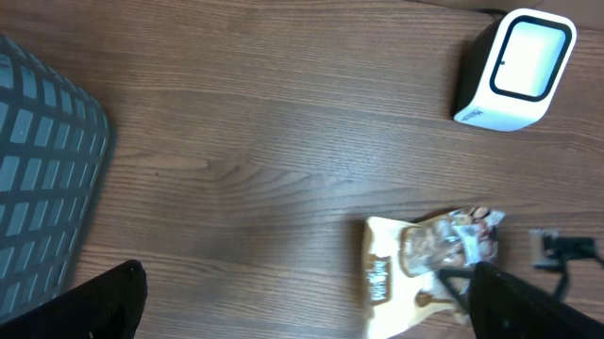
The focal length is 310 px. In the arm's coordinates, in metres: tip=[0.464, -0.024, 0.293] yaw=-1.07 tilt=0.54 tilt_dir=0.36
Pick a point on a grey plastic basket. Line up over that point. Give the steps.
Grey plastic basket: pixel (58, 136)
Spot straight below the gripper: (283, 215)
Gap right in the image ≈ -0.204 m
Gap up in the image ≈ 0.077 m
Image right, in the arm's axes = (cos(yaw), sin(yaw)) = (cos(-1.07), sin(-1.07)) = (0.480, -0.877)
Image up, in the arm's axes = (-sin(yaw), cos(yaw)) = (0.877, 0.480)
Move = gap right * image right + gap up * image up = -0.204 * (0.480, -0.877) + 0.077 * (0.877, 0.480) = (-0.030, 0.216) m
Goal = tip + move = (0.464, -0.024) + (-0.030, 0.216) = (0.434, 0.192) m
Length of the move = sqrt((-0.030)^2 + 0.216^2) = 0.218 m
Already lined up (within 0.02 m)? 0.218 >= 0.02, so no
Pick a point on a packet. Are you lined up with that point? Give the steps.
Packet: pixel (410, 250)
Spot straight below the gripper: (283, 215)
Gap right in the image ≈ 0.164 m
Gap up in the image ≈ -0.044 m
Image right, in the arm's axes = (cos(yaw), sin(yaw)) = (cos(-1.07), sin(-1.07)) = (0.480, -0.877)
Image up, in the arm's axes = (-sin(yaw), cos(yaw)) = (0.877, 0.480)
Move = gap right * image right + gap up * image up = 0.164 * (0.480, -0.877) + (-0.044) * (0.877, 0.480) = (0.040, -0.165) m
Goal = tip + move = (0.464, -0.024) + (0.040, -0.165) = (0.504, -0.189) m
Length of the move = sqrt(0.040^2 + (-0.165)^2) = 0.170 m
Lined up (within 0.02 m)? 0.170 >= 0.02, so no
